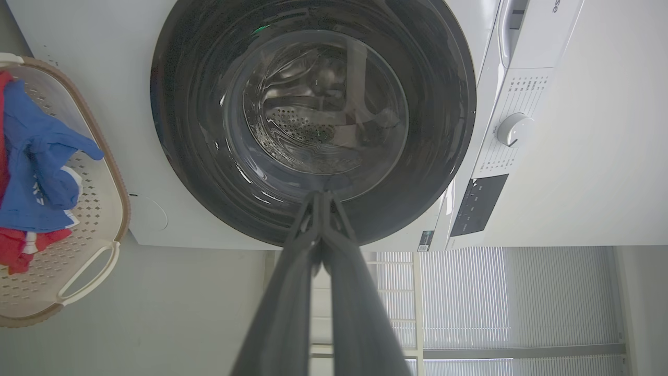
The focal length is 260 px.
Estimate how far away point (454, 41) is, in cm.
33.3
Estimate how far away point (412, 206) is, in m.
0.467
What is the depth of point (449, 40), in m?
0.332
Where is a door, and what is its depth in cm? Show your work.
Location: (182, 131)
Edge pixels: (154, 123), (473, 123)
Apparent span = 473 - 154 = 319 px
Actual span ≈ 49.0 cm
Depth = focal length · actual span / apparent span = 260 · 49.0 / 319 = 39.9 cm
